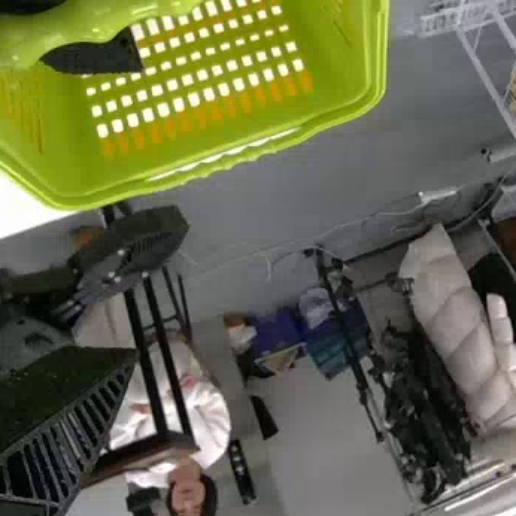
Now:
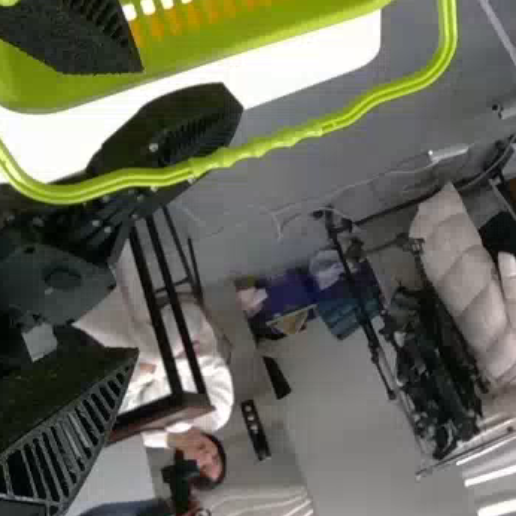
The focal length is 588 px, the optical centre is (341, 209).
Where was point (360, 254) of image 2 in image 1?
[349, 292]
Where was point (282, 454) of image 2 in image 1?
[268, 497]
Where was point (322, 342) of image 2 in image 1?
[311, 381]
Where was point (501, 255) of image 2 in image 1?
[490, 297]
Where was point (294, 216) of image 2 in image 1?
[285, 255]
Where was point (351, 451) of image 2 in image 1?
[338, 495]
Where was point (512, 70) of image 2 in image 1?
[498, 118]
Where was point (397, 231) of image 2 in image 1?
[387, 271]
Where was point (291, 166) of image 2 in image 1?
[282, 205]
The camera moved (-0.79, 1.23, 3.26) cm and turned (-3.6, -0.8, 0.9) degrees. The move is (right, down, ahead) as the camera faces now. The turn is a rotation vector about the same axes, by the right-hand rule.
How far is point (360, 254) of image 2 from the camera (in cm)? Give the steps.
Match in image 1: (349, 292)
Lens distortion: small
With the camera's turn undone = (349, 292) rotated by (3.6, 0.8, -0.9) degrees = (358, 254)
Disparity in x = 358 - 360 = -2 px, too small to triangulate
Estimated depth ≈ 320.9 cm
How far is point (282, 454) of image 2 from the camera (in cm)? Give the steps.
Match in image 1: (268, 497)
Lens distortion: small
With the camera's turn undone = (268, 497) rotated by (3.6, 0.8, -0.9) degrees = (282, 453)
Disparity in y = 453 - 454 = -1 px, too small to triangulate
Estimated depth ≈ 360.5 cm
